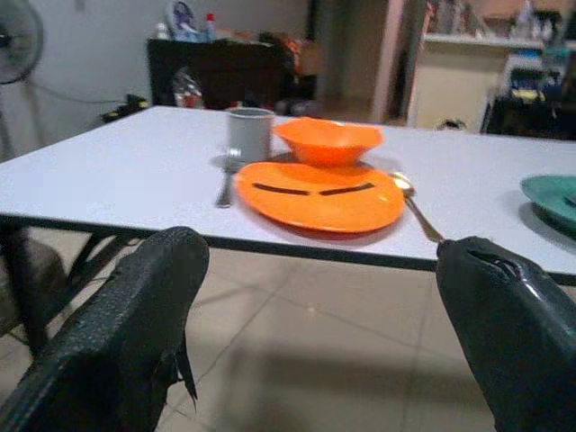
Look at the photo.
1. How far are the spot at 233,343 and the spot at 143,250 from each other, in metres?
1.127 metres
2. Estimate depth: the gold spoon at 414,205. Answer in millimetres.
484 millimetres
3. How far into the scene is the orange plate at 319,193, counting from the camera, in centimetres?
49.3 centimetres
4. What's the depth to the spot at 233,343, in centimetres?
113.1 centimetres
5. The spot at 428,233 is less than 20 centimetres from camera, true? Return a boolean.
false
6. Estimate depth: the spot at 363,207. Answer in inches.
18.1 inches
